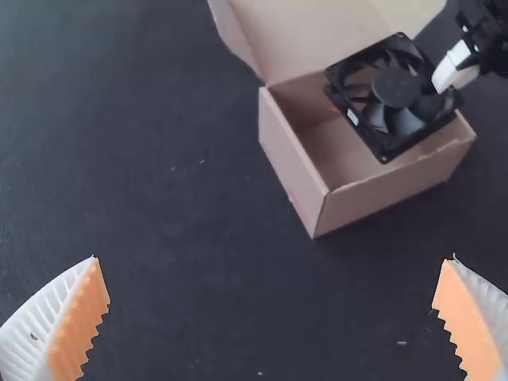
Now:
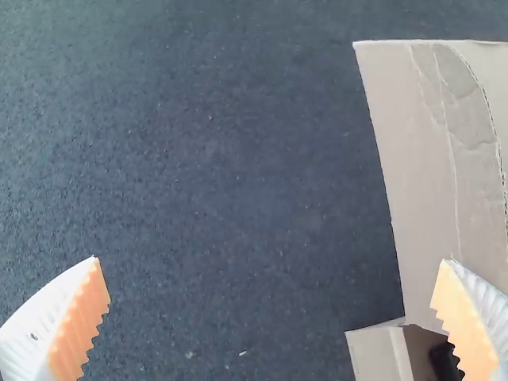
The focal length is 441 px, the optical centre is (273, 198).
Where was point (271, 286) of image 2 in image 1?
[213, 127]
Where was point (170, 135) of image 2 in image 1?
[149, 76]
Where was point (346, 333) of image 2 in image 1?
[259, 141]
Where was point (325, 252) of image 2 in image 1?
[240, 108]
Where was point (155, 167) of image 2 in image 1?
[144, 91]
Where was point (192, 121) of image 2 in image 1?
[160, 68]
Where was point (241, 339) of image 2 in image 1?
[201, 154]
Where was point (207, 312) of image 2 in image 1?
[180, 145]
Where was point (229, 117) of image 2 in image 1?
[180, 63]
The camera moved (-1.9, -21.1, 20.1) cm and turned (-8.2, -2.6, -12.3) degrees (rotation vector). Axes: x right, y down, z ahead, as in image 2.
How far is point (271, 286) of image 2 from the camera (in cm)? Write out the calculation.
Match in image 1: (213, 127)
Lens distortion: small
Without the rotation = (213, 127) rotated by (8.2, 2.6, 12.3) degrees = (255, 52)
Shift in y = 52 - 286 = -234 px
Pixels from centre = 52 - 198 = -146 px
Depth = (focal length · move down - pixels from centre · move ahead) / shift = (441 · (-21.1) - (-146) · 20.1) / (-234) = (-9305.1 - (-2934.6)) / (-234) = -6370.5 / (-234) = 27.2 cm
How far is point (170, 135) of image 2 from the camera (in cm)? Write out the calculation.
Match in image 1: (149, 76)
Lens distortion: too large to triangulate
Depth by eye ≈ 29.5 cm
